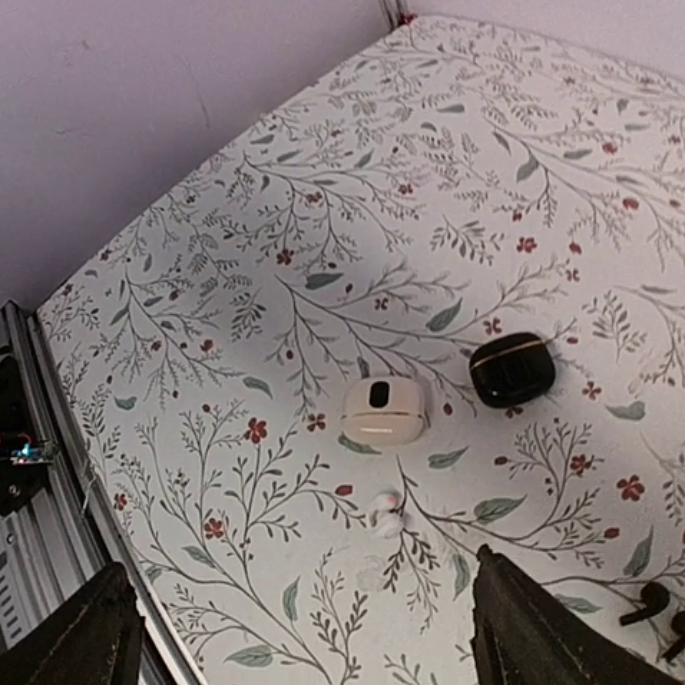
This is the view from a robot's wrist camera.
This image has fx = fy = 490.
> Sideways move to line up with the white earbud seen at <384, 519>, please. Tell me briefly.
Probably 51 mm to the right.
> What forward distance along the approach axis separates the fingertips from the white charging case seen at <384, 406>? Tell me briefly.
I'd say 188 mm.
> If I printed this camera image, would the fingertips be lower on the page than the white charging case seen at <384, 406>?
Yes.
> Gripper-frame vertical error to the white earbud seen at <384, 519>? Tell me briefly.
The gripper should go 128 mm down.
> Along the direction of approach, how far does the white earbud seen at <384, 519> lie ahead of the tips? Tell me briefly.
142 mm in the pointing direction.
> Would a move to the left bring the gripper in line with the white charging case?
no
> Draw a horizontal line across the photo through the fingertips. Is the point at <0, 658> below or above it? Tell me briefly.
The point at <0, 658> appears below the fingertips in the photo.
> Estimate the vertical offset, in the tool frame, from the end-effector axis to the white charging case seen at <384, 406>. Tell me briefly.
It's 76 mm down.
